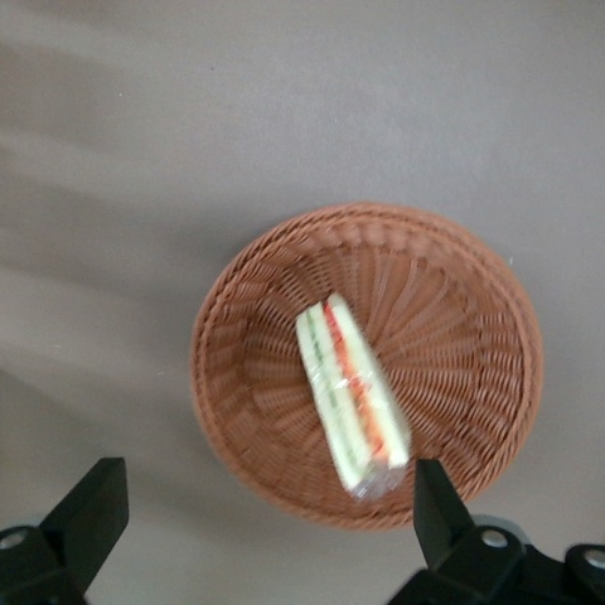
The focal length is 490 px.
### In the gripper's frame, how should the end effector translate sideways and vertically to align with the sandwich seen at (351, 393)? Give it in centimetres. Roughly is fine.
4 cm to the right and 5 cm down

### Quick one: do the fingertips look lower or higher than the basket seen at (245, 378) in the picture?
Lower

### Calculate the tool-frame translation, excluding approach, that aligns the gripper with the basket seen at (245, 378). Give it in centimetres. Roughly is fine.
5 cm to the left and 6 cm down

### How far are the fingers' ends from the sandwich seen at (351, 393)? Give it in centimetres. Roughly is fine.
About 21 cm

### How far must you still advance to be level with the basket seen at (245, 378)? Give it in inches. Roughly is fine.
About 11 in

